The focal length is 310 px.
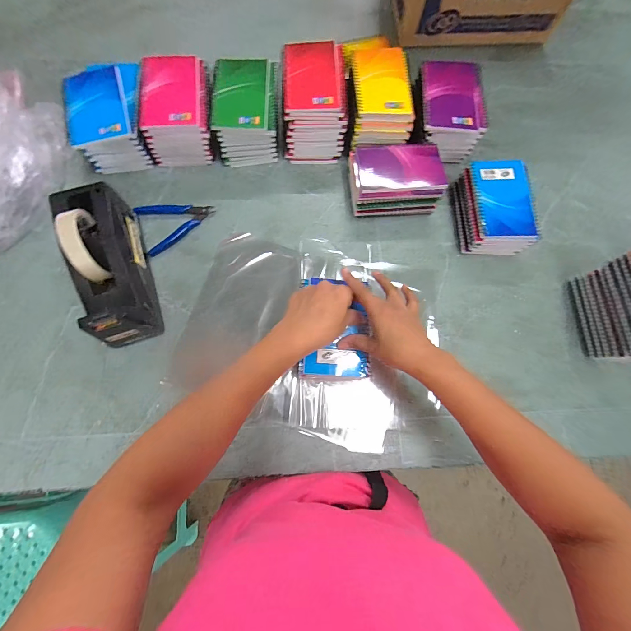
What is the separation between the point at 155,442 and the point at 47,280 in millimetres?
368

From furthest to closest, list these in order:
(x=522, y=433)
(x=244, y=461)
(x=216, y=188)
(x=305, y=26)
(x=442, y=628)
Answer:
(x=305, y=26) → (x=216, y=188) → (x=244, y=461) → (x=522, y=433) → (x=442, y=628)

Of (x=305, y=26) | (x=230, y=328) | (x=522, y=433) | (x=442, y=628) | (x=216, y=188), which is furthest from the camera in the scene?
(x=305, y=26)

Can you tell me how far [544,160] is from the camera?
1.820ft

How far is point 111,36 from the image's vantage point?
66.1cm

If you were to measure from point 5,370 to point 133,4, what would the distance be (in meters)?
0.804

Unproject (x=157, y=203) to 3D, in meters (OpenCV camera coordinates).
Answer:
(-0.260, -0.184, 0.507)

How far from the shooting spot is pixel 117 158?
503mm

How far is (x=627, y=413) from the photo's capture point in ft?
1.483

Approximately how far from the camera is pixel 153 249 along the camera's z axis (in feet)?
1.576

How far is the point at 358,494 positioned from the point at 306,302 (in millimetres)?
235

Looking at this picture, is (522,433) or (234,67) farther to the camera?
(234,67)

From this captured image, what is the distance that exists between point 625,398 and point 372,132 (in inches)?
21.85

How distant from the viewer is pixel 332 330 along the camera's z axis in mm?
336

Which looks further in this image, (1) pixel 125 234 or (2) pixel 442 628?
(1) pixel 125 234

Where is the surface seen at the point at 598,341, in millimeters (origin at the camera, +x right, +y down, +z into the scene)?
(419, 38, 458)

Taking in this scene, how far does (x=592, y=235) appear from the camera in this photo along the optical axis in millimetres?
528

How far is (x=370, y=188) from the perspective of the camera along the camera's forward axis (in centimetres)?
46.3

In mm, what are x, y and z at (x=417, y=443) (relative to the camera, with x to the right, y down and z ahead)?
(144, 180, 434)

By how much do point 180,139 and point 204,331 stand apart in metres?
0.302

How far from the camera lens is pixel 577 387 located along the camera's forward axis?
46.1cm

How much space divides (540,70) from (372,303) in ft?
2.208

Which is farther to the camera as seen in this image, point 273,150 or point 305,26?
point 305,26
